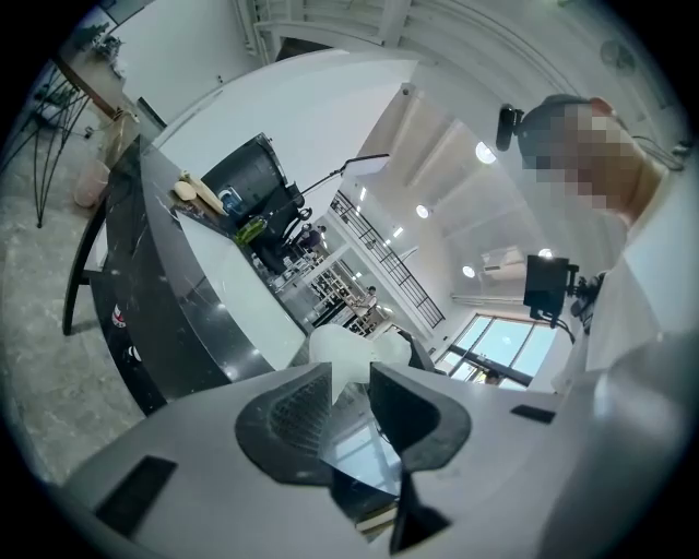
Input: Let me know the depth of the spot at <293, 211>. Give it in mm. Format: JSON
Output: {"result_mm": 1823}
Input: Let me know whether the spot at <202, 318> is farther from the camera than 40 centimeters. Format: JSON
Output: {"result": false}
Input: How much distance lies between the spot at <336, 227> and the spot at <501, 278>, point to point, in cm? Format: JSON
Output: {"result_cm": 623.1}
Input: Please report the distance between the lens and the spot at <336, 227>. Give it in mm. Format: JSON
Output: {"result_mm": 5816}
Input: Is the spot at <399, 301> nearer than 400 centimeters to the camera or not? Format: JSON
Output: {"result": false}
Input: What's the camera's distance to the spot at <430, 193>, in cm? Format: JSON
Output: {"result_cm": 562.8}
